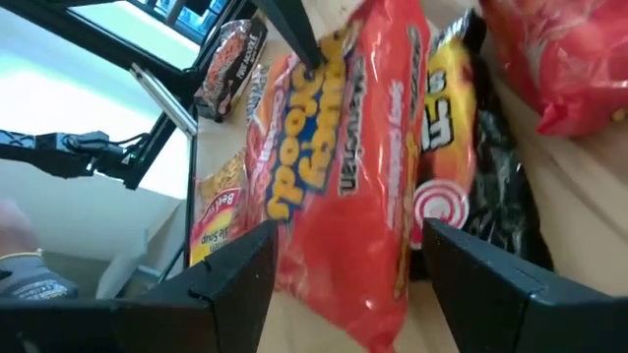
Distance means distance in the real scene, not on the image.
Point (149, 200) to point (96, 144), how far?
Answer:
2.400 metres.
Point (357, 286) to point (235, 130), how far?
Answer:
0.304 metres.
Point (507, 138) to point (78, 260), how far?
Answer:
3.543 metres.
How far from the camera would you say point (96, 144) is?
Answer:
0.614 metres.
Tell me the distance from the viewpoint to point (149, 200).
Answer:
2.775 metres.
